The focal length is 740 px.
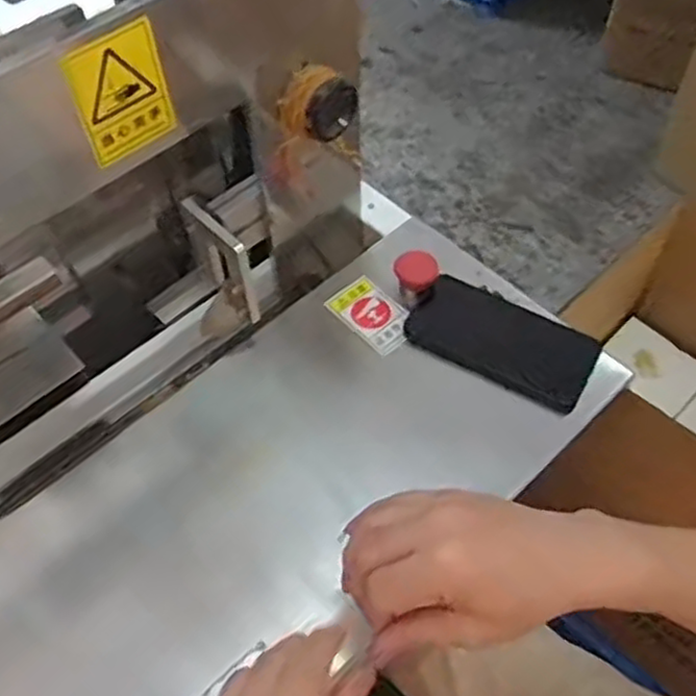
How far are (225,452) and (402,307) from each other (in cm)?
24.4

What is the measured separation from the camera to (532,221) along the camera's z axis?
1.797 m

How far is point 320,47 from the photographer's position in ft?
3.825

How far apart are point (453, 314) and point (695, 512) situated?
0.254 m

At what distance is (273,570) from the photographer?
556 millimetres

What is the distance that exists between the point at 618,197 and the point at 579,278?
240 millimetres

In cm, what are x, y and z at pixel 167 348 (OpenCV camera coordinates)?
(-15.6, 0.0, 64.2)

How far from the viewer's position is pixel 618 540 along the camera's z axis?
407 mm

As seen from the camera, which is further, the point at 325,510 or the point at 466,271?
the point at 466,271

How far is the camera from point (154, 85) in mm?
464

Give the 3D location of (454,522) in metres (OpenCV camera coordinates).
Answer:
(0.055, 0.090, 0.383)

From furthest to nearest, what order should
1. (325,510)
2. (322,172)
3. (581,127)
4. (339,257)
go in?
(581,127), (339,257), (322,172), (325,510)

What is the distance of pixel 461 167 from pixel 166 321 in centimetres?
137.5

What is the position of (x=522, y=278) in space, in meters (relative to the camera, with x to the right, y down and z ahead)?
(0.403, -0.160, 1.719)

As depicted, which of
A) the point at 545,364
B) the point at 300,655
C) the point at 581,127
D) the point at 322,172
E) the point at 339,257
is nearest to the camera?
the point at 300,655

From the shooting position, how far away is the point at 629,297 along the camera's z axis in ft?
3.041

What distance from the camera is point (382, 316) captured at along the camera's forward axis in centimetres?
66.8

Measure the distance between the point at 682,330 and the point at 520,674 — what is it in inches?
18.18

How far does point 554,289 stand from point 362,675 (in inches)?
55.87

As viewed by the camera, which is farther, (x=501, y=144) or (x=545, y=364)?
(x=501, y=144)

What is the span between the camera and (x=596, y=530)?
0.408 meters

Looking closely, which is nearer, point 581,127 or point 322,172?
point 322,172

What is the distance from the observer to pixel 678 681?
0.684m
